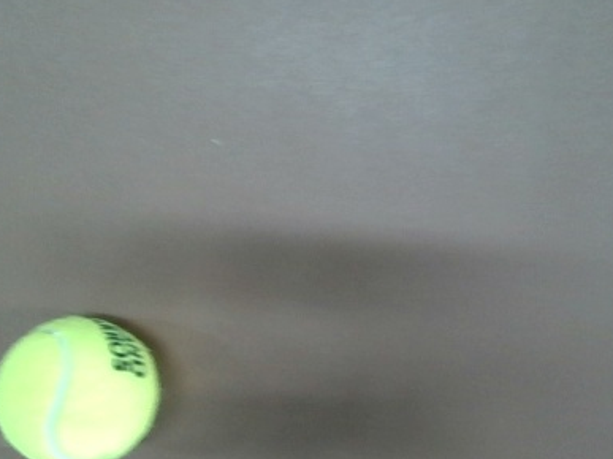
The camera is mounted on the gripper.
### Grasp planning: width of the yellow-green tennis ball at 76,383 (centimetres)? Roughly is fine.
~7 cm

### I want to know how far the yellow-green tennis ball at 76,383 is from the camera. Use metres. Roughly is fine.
~0.26 m

